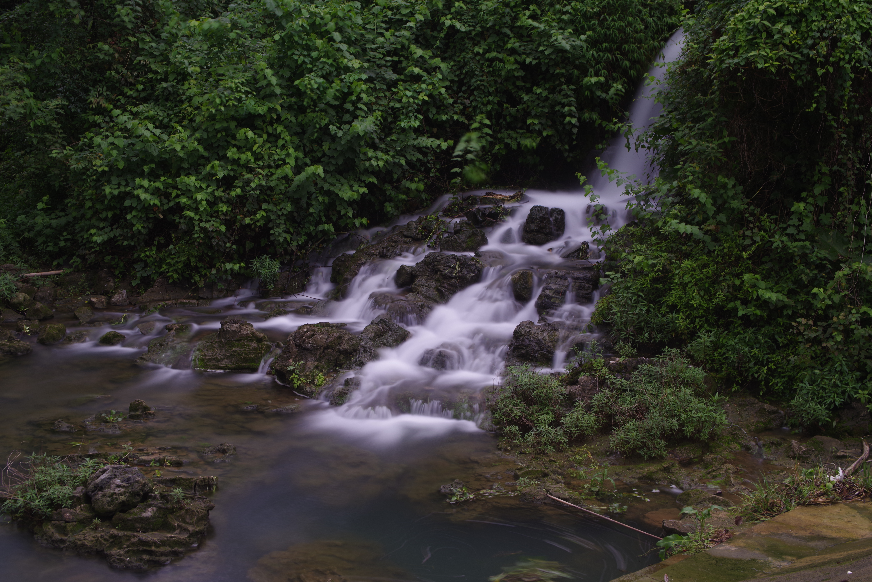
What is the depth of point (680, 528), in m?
8.931
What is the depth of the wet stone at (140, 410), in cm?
1207.1
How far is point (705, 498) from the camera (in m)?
9.402
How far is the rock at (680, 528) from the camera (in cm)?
896.6
